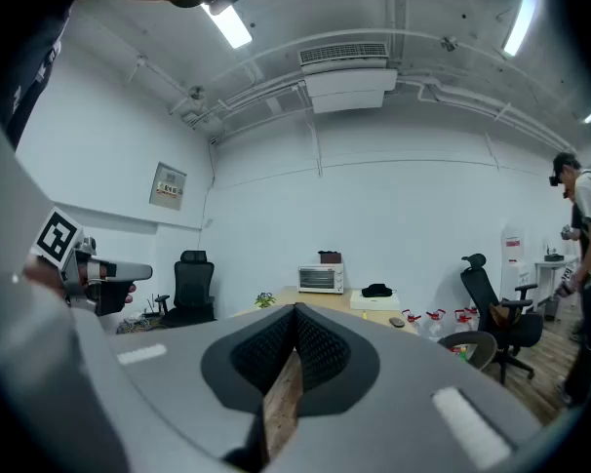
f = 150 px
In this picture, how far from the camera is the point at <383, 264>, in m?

1.33 m

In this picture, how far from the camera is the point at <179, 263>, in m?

1.54 m

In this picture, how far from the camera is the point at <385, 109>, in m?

1.43 m

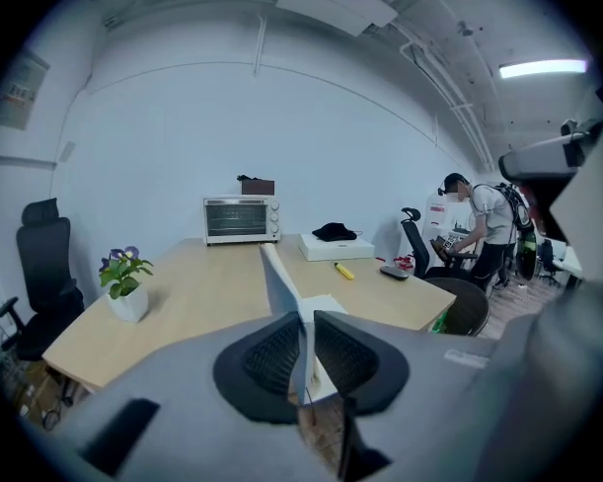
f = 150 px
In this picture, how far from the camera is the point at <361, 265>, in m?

0.57 m

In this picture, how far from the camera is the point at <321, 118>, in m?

0.99 m

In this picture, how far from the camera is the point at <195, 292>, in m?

0.33 m

